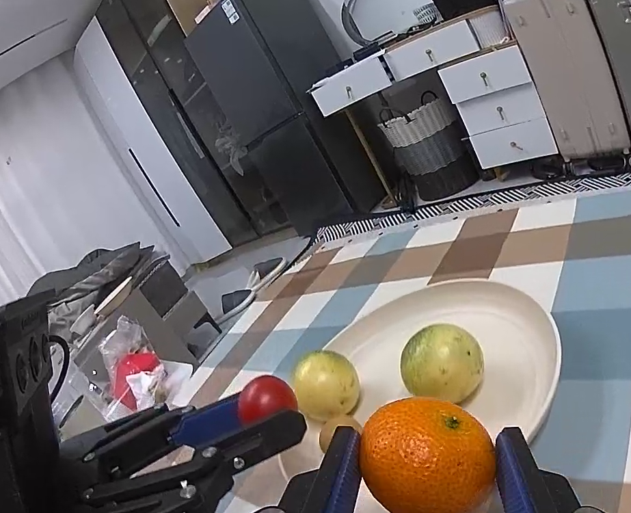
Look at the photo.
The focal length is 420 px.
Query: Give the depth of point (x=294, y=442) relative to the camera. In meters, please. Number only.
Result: 0.18
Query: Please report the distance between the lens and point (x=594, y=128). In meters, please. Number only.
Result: 1.26
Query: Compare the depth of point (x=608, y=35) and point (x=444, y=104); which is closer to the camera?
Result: point (x=608, y=35)
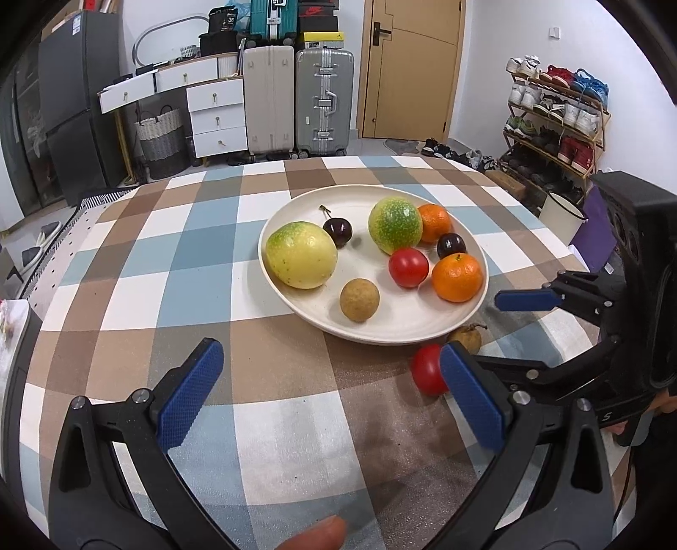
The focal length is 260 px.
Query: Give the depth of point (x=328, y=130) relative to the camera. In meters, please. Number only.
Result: 1.46
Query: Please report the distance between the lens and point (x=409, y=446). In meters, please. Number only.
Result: 0.12
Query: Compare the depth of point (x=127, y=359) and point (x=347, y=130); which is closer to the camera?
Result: point (x=127, y=359)
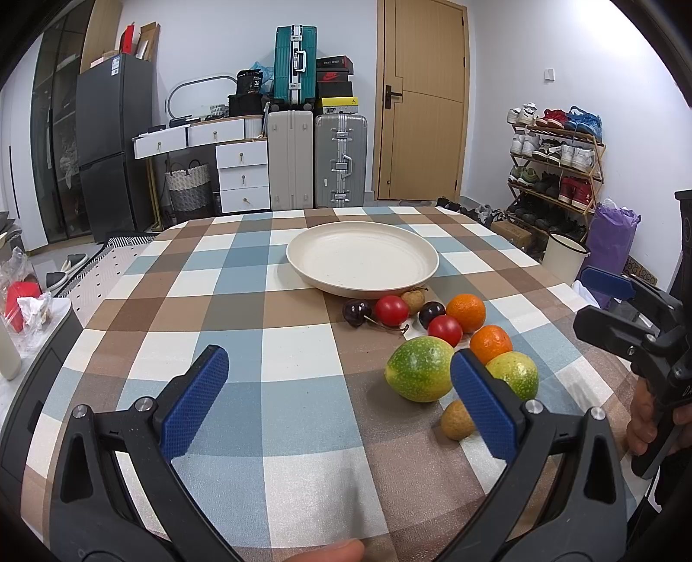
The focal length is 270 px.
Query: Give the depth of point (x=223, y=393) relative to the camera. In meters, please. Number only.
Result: 0.18
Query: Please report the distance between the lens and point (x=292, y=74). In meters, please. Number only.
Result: 1.34
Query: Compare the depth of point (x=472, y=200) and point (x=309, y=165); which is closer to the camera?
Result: point (x=309, y=165)
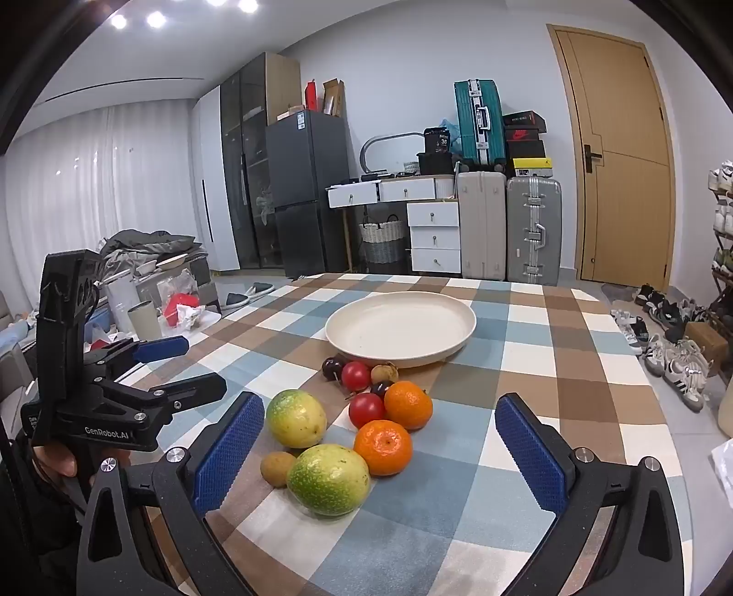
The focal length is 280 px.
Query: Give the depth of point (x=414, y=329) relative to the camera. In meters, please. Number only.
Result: 0.38
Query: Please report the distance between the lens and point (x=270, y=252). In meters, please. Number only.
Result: 2.61
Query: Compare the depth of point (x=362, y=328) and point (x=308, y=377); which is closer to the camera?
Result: point (x=308, y=377)
